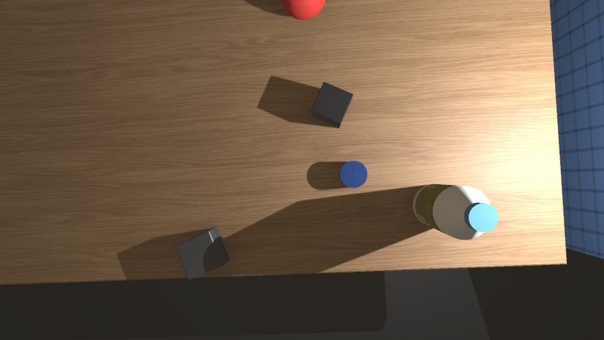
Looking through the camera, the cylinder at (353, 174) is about 53.2 cm away.
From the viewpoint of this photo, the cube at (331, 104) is 52.0 cm away.
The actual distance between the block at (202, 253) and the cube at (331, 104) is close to 28.0 cm.
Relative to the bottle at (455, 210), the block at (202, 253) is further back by 11.7 cm.
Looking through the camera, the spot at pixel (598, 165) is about 60.2 cm away.
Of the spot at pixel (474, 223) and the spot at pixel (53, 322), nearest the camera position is the spot at pixel (474, 223).
